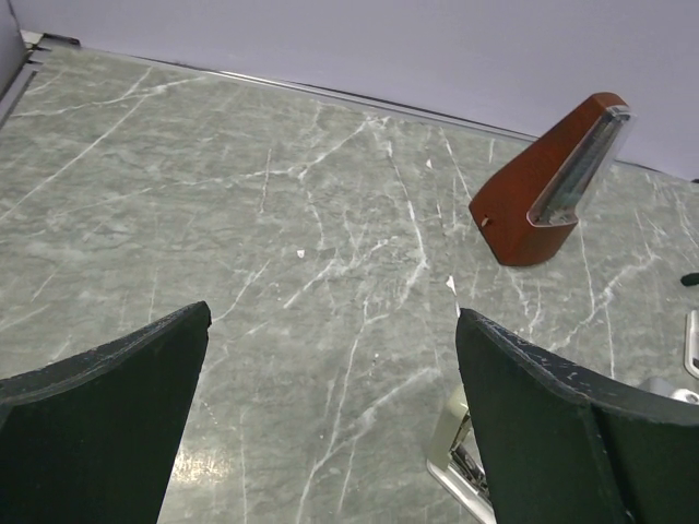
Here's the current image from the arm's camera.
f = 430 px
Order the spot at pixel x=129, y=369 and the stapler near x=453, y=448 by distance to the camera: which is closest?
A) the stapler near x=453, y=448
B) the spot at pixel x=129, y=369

B)

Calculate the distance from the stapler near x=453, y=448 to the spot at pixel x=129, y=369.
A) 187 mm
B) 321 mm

B)

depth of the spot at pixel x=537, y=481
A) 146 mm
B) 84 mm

B)

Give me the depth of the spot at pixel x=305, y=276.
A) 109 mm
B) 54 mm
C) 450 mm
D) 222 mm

C)

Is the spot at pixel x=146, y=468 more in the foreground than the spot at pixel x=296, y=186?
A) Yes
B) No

A)

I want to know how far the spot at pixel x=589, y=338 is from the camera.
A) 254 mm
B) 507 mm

B)

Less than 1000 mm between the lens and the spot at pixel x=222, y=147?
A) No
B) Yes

B)

